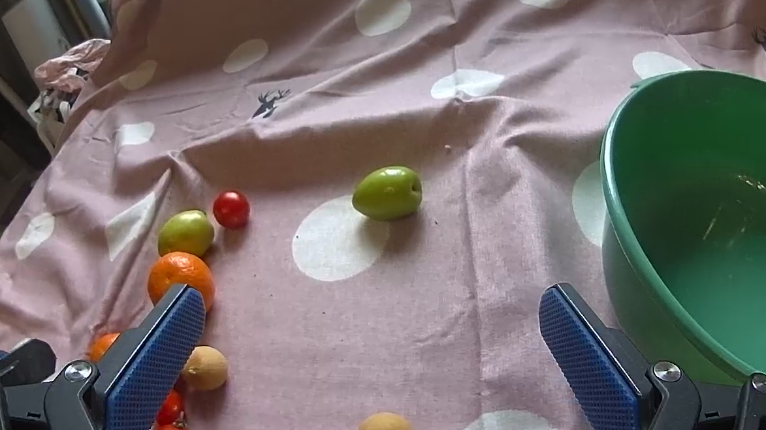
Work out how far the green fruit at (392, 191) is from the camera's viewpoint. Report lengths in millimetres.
Approximately 251 millimetres.
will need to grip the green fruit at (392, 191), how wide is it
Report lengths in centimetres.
Approximately 4.4 centimetres.
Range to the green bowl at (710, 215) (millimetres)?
Approximately 192 millimetres.
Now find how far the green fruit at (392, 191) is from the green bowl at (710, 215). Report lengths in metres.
Approximately 0.215 metres.
